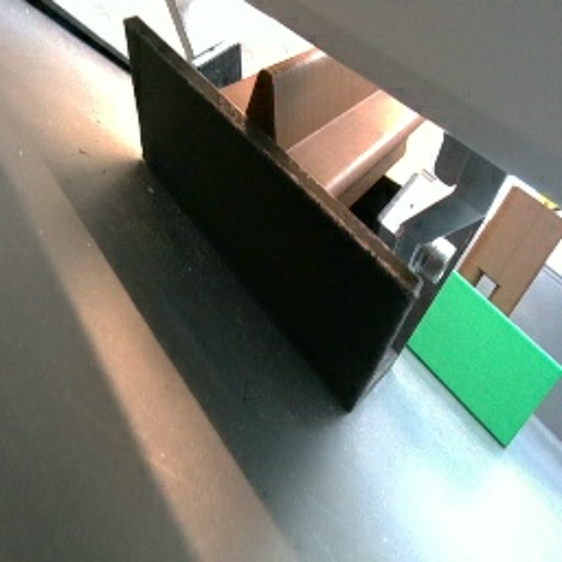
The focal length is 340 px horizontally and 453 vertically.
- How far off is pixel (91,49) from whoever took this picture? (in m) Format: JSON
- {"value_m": 0.266}
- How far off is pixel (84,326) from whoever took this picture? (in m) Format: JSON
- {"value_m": 0.062}
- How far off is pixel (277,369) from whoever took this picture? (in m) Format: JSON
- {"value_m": 0.097}
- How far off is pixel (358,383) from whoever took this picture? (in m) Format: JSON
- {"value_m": 0.100}
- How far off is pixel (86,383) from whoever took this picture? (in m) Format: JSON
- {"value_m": 0.053}
